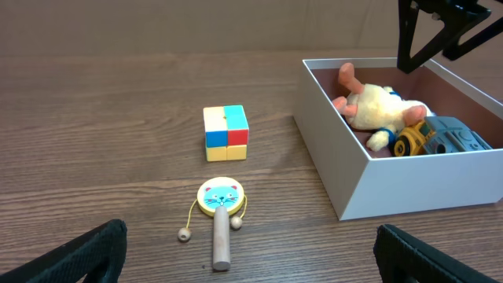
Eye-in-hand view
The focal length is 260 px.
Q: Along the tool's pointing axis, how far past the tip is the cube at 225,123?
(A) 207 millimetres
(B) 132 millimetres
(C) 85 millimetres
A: A
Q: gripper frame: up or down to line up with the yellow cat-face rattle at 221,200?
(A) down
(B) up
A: A
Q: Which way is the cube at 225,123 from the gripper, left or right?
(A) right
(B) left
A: B
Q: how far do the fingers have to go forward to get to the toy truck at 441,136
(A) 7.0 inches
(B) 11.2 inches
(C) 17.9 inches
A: A
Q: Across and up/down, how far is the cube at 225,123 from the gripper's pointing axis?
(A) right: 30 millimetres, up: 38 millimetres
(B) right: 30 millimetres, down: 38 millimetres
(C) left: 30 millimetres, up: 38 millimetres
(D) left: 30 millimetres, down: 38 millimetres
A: D
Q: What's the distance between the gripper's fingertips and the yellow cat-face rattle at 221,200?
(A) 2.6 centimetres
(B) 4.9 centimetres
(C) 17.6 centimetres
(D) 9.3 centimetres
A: C
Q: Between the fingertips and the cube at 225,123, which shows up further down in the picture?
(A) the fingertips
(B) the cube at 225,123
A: A
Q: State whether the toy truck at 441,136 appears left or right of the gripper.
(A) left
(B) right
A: B
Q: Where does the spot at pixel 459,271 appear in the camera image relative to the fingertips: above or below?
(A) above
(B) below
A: B
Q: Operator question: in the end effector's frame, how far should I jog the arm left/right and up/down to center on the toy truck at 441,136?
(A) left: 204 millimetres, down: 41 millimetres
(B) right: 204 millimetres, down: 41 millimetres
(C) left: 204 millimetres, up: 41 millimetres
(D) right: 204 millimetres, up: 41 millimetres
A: B
